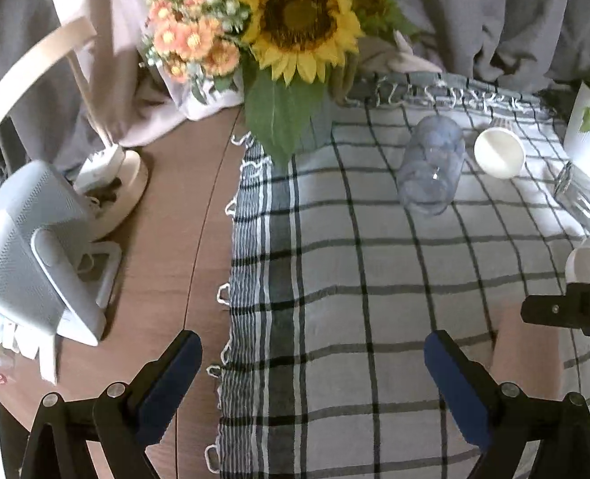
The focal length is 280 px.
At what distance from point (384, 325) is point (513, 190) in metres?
0.265

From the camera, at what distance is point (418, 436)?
164 millimetres

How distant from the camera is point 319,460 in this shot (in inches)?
6.61

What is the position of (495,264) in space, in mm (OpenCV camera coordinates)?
(210, 23, 232)

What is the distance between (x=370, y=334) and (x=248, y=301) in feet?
0.385

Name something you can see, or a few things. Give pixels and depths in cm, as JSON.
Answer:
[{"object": "sunflower vase", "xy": [297, 41], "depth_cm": 17.4}, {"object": "pink cup", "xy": [526, 353], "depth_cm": 17.0}, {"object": "round dish", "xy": [115, 184], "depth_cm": 34.9}]

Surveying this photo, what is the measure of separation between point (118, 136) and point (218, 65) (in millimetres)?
418

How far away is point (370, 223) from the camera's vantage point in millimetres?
282

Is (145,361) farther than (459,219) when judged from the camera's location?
No

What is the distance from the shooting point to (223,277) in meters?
0.276

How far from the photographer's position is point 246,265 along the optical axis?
277 millimetres

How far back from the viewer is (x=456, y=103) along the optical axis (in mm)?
387

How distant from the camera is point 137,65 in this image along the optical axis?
38.6 centimetres

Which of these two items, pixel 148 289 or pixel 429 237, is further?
pixel 148 289

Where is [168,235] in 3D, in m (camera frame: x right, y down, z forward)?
(-0.162, -0.007, 0.323)

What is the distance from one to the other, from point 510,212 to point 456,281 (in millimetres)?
137

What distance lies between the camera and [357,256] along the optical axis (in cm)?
26.3

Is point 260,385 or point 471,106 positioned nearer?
point 260,385
